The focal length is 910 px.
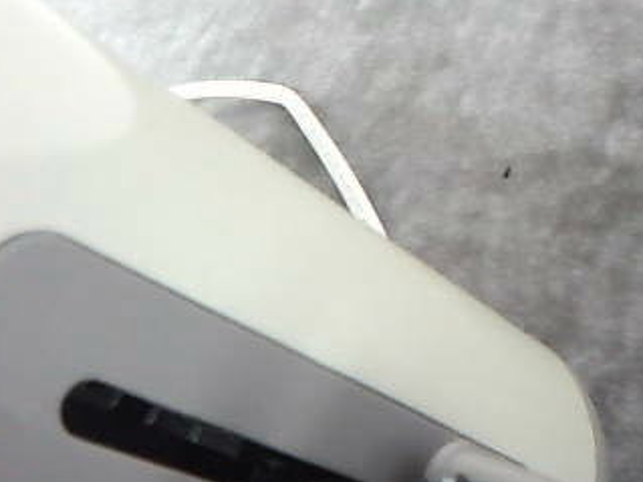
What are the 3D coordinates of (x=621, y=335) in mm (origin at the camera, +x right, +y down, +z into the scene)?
(73, 23, 214)

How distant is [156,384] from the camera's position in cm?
12.1

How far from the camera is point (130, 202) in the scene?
0.121m

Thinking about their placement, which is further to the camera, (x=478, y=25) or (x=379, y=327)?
(x=478, y=25)

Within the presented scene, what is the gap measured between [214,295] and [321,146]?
21.6cm

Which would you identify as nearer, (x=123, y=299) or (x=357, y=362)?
(x=123, y=299)

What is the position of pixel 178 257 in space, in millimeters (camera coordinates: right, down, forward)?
(-19, 2, 123)

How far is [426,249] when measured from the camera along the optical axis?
0.277 m

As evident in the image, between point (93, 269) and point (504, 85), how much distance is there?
19.5 cm

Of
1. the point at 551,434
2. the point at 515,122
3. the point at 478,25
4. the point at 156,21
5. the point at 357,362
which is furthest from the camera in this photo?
the point at 156,21

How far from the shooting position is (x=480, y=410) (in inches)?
6.16

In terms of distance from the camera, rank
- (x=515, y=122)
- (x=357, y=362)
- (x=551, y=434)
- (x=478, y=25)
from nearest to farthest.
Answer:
(x=357, y=362) → (x=551, y=434) → (x=515, y=122) → (x=478, y=25)

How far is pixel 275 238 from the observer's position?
0.136m

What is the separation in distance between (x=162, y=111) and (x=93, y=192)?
0.020 m

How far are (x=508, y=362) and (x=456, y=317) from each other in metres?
0.016

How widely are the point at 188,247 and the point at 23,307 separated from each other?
0.075 ft

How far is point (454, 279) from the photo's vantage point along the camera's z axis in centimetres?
26.3

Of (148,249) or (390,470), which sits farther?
(390,470)

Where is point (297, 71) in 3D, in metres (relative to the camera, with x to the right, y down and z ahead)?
(-0.009, -0.068, 0.381)

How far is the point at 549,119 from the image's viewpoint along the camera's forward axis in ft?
0.867

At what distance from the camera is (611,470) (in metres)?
0.200

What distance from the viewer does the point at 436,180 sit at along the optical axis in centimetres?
28.8
